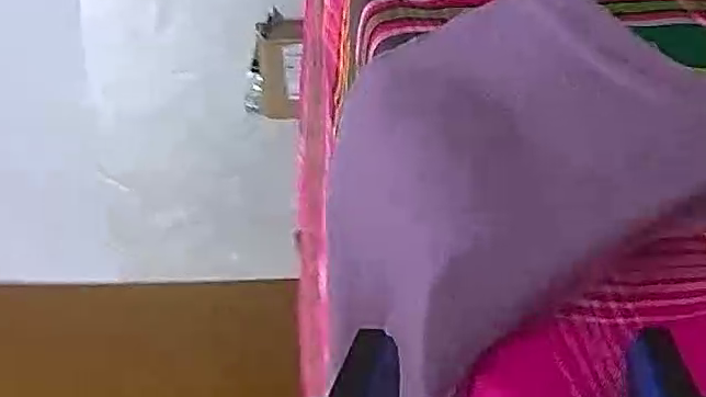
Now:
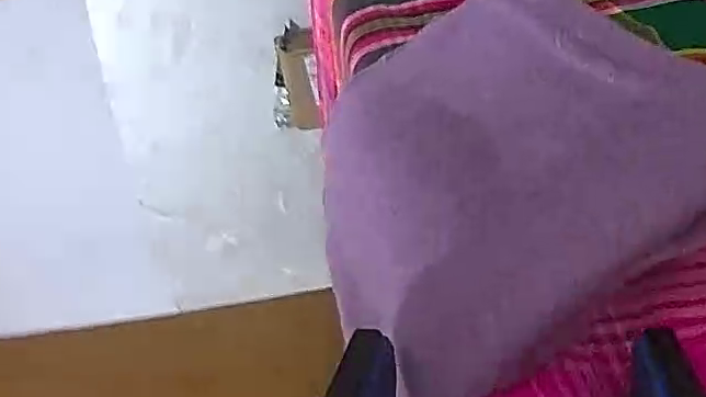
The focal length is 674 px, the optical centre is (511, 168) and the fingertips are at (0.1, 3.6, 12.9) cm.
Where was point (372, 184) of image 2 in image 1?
[388, 158]
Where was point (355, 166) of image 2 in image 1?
[372, 140]
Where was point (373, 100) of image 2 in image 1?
[398, 80]
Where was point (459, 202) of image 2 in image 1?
[480, 177]
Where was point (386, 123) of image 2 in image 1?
[409, 102]
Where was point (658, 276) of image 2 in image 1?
[655, 257]
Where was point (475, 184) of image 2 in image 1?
[497, 163]
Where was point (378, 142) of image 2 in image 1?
[399, 119]
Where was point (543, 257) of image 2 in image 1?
[550, 230]
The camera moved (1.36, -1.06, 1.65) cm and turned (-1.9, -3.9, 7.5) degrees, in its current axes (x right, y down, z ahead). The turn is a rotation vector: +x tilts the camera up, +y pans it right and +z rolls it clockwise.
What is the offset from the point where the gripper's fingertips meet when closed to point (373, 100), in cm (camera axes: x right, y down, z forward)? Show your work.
Same point in image 1: (398, 80)
Lens distortion: small
Without the rotation = (398, 80) rotated by (1.9, 3.9, -7.5) degrees = (432, 71)
Parallax in x = 432 − 373 = 59 px
Pixels from centre = 432 − 511 = -79 px
Depth = (focal length × move right − pixels from centre × move ahead) / parallax = (674 × 1.36 − (-79) × 1.65) / 59 = (916.64 − (-130.35)) / 59 = 1046.99 / 59 = 17.7 cm
Right of the camera = (x − centre x) × depth / focal length = (373 − 511) × 17.7 / 674 = -3.6 cm
Down from the camera = (y − centre y) × depth / focal length = (100 − 168) × 17.7 / 674 = -1.8 cm
Offset = (right, down, depth) − fingertips = (-3.6, -1.8, 17.7) − (0.1, 3.6, 12.9) = (-3.7, -5.4, 4.8) cm
Would closing now pinch that exact spot? no
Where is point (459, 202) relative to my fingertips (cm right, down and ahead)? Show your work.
Same point in image 1: (480, 177)
Lens distortion: small
Without the rotation = (480, 177) rotated by (1.9, 3.9, -7.5) degrees = (526, 156)
Parallax in x = 526 − 459 = 67 px
Pixels from centre = 526 − 511 = 15 px
Depth = (focal length × move right − pixels from centre × move ahead) / parallax = (674 × 1.36 − 15 × 1.65) / 67 = (916.64 − 24.75) / 67 = 891.89 / 67 = 13.3 cm
Right of the camera = (x − centre x) × depth / focal length = (459 − 511) × 13.3 / 674 = -1.0 cm
Down from the camera = (y − centre y) × depth / focal length = (202 − 168) × 13.3 / 674 = 0.7 cm
Offset = (right, down, depth) − fingertips = (-1.0, 0.7, 13.3) − (0.1, 3.6, 12.9) = (-1.1, -2.9, 0.4) cm
Would closing now pinch that exact spot? no
